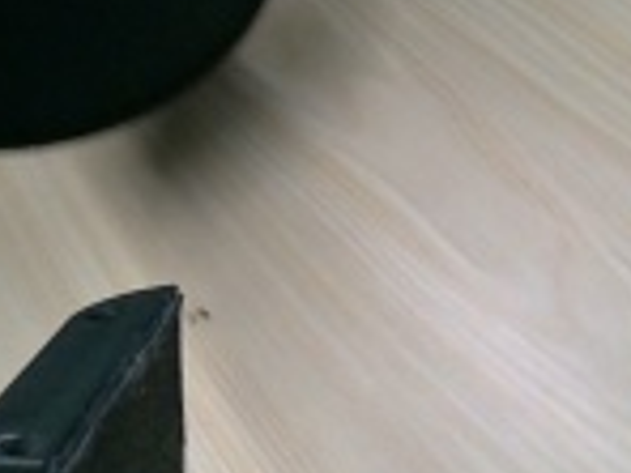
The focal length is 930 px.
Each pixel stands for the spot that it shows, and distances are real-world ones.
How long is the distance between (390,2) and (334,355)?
15.2cm

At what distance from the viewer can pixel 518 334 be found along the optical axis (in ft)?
0.76

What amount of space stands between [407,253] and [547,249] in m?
0.04

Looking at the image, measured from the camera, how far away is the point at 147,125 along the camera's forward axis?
31.5 cm

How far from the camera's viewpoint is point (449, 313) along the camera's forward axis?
24.0 centimetres

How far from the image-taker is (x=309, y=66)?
12.62 inches

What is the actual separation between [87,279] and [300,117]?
85 mm

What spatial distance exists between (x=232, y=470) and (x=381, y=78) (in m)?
0.14

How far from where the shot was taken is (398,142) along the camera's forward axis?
0.939ft

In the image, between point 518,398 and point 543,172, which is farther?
point 543,172

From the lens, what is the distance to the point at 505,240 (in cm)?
25.2

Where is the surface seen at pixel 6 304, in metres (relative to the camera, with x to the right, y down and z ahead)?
(-0.089, 0.020, 0.273)

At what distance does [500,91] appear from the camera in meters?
0.29

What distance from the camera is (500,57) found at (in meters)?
0.30

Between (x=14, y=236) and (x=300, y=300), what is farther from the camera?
(x=14, y=236)

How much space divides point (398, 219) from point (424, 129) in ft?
0.12

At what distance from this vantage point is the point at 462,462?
0.21 m

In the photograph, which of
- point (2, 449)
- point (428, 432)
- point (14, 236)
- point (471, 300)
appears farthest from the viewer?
point (14, 236)

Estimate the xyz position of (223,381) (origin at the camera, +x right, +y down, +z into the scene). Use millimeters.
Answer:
(-23, 37, 239)

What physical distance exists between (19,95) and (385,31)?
0.14 m

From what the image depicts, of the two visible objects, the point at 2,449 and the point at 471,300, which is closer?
the point at 2,449

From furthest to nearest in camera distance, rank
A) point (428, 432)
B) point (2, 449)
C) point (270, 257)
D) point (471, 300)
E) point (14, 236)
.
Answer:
point (14, 236)
point (270, 257)
point (471, 300)
point (428, 432)
point (2, 449)

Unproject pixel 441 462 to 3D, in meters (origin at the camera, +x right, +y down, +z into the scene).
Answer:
(0.029, 0.052, 0.212)
